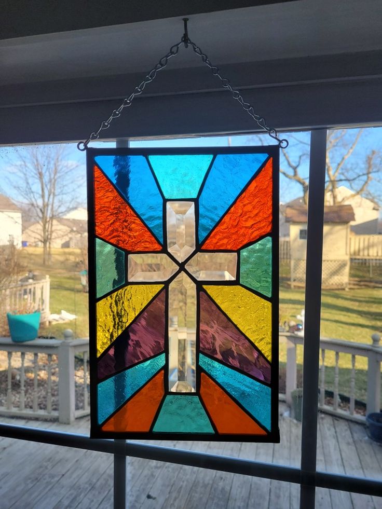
Which is farther away in this picture, point [259, 2] or the purple glass piece @ [229, 342]? -> purple glass piece @ [229, 342]
How far does the camera sit from point [49, 82]? Answer in cm. Number only. -> 77
What's the depth of the orange glass piece @ [246, 215] in this frame? Answer in cm. Number only. -> 64
